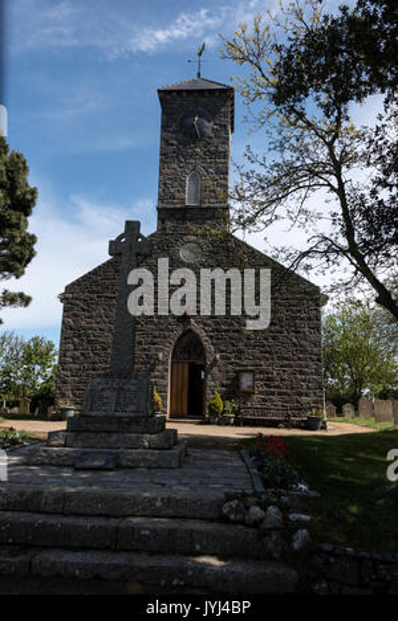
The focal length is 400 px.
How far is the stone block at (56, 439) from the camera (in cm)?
686.3
